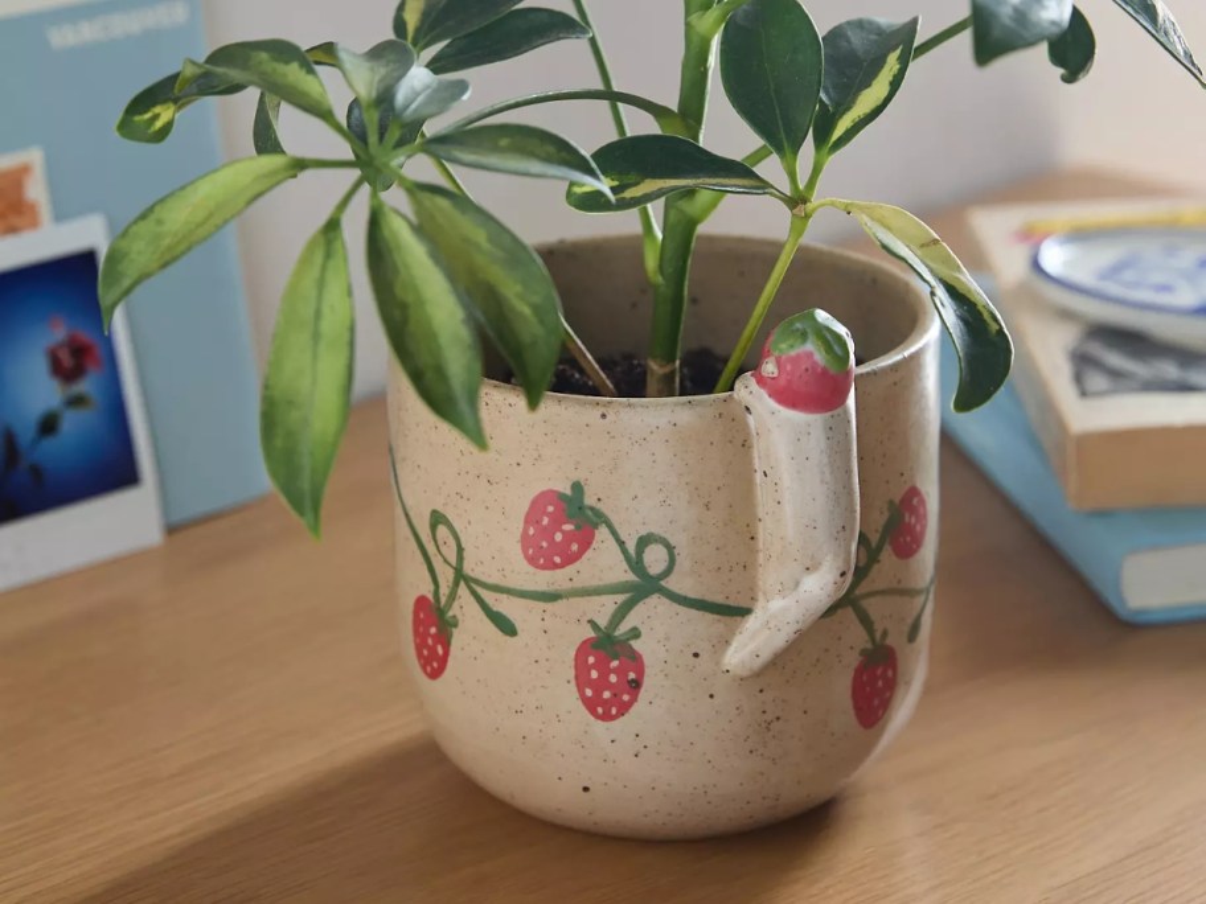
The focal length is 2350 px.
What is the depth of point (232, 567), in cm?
82.1
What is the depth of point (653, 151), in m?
0.57
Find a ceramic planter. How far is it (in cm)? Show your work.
Position in the image: (676, 561)
Edge pixels: (480, 783), (924, 296)
Span in the image = √((924 − 480)² + (783 − 296)²) = 659 px
Physical span ≈ 17.2 cm
Distance = focal length × physical span ÷ span in the image = 2350 × 17.2 ÷ 659 = 61.3 cm
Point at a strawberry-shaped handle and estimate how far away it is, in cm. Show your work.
Position in the image: (799, 483)
Edge pixels: (770, 662), (815, 311)
Span in the image = √((815 − 770)² + (662 − 311)²) = 354 px
Physical span ≈ 8.6 cm
Distance = focal length × physical span ÷ span in the image = 2350 × 8.6 ÷ 354 = 57.1 cm
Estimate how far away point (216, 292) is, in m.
0.84
